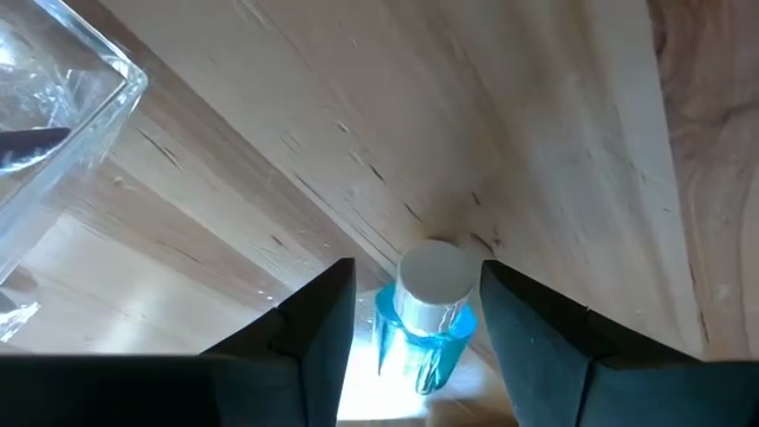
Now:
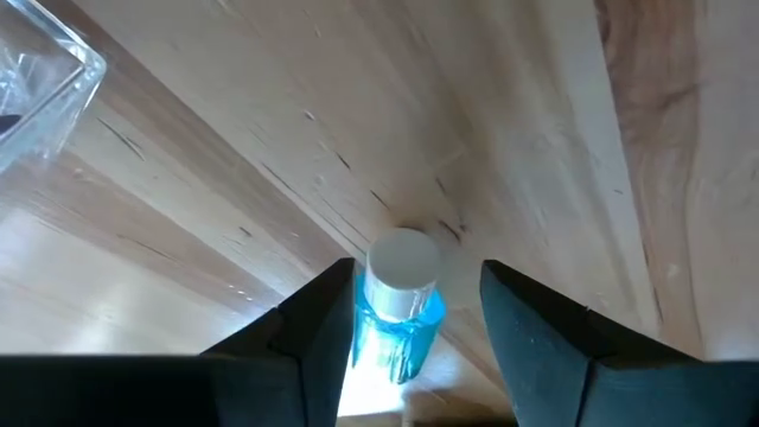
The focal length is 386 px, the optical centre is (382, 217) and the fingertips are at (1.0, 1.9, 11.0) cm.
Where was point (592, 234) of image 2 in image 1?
[634, 252]
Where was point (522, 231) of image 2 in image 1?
[560, 247]
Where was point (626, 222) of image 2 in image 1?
[673, 240]
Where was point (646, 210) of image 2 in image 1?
[696, 229]
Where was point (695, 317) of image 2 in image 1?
[745, 339]
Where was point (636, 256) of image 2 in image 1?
[681, 276]
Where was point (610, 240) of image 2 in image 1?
[654, 259]
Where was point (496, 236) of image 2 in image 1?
[532, 251]
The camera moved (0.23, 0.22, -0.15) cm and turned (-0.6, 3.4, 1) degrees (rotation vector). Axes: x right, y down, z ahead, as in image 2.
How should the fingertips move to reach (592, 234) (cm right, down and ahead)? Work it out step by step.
Same point in image 1: (634, 252)
Lens distortion: small, but the parallax is too slight for a reliable depth
Depth by eye: about 9.8 cm
Right of the camera = (x - centre x) * depth / focal length = (592 - 382) * 9.8 / 386 = 5.3 cm
Down from the camera = (y - centre y) * depth / focal length = (234 - 217) * 9.8 / 386 = 0.4 cm
From the fingertips = (right, down, depth) - fingertips = (5.3, 0.4, 9.8) - (1.0, 1.9, 11.0) = (4.3, -1.5, -1.2) cm
Between the fingers? maybe
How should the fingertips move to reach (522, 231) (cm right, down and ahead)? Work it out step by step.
Same point in image 1: (560, 247)
Lens distortion: small, but the parallax is too slight for a reliable depth
Depth by eye: about 9.8 cm
Right of the camera = (x - centre x) * depth / focal length = (522 - 382) * 9.8 / 386 = 3.6 cm
Down from the camera = (y - centre y) * depth / focal length = (231 - 217) * 9.8 / 386 = 0.4 cm
From the fingertips = (right, down, depth) - fingertips = (3.6, 0.4, 9.8) - (1.0, 1.9, 11.0) = (2.6, -1.5, -1.2) cm
Between the fingers? no
